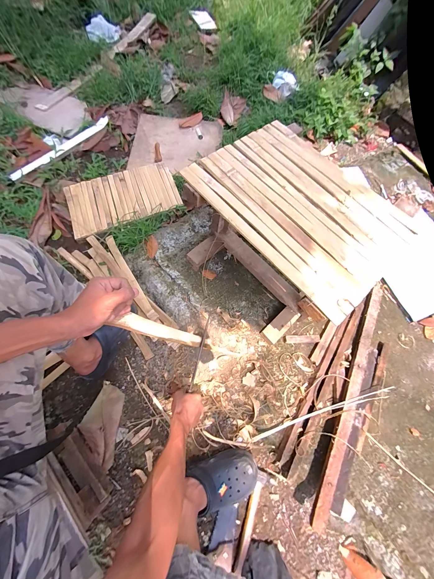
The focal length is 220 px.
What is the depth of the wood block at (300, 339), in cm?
79.1
